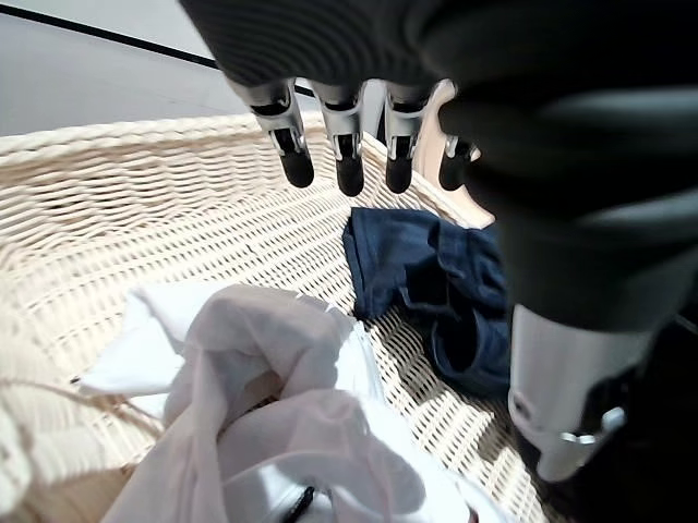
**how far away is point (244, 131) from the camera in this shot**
10.0 inches.

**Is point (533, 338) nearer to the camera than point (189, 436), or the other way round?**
Point (533, 338).

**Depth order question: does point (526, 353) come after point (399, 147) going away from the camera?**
Nope.

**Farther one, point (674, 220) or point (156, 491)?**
Point (156, 491).

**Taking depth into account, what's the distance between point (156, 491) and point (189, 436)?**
0.7 inches.

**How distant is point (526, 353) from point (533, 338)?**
0.2 inches.

